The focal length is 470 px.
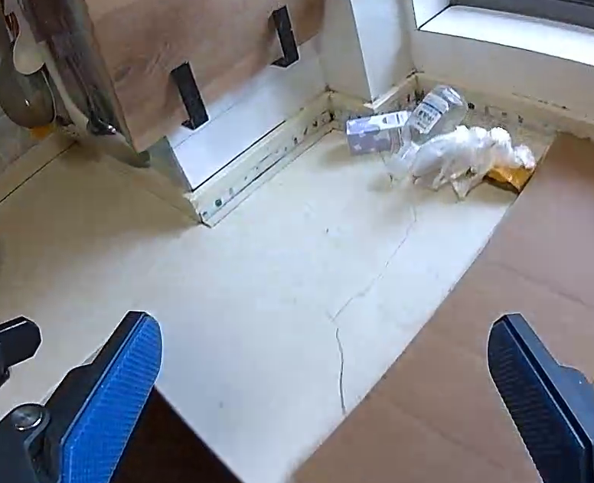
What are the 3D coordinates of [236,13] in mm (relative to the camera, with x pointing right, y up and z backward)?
(-72, 256, -489)

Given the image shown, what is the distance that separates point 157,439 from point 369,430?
0.501 m

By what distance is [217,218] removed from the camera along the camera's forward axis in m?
0.676

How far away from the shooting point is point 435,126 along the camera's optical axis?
631 millimetres

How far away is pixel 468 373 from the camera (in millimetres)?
427

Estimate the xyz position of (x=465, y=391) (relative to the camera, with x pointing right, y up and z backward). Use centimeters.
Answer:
(15.8, -14.6, -41.8)

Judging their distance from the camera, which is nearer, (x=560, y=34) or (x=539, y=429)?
(x=539, y=429)

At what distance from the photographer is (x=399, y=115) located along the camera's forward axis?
2.189ft

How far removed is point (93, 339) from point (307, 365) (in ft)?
1.002

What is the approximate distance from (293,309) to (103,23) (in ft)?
1.198

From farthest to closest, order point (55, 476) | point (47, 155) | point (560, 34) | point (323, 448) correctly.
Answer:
point (47, 155) > point (560, 34) > point (323, 448) > point (55, 476)

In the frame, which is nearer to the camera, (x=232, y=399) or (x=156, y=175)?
(x=232, y=399)

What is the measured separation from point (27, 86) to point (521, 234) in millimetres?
811

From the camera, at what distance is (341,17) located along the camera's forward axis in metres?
0.610

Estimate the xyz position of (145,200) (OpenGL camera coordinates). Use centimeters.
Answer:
(-25.5, 6.6, -76.5)

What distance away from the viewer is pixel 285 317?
540 mm

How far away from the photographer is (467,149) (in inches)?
22.53

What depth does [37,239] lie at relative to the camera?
0.793 metres

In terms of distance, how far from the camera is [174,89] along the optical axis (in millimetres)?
497

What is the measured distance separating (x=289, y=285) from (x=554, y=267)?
1.011 ft

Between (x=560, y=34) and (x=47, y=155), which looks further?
(x=47, y=155)

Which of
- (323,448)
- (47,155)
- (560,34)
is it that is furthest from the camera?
(47,155)

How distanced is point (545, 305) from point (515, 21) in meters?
0.446
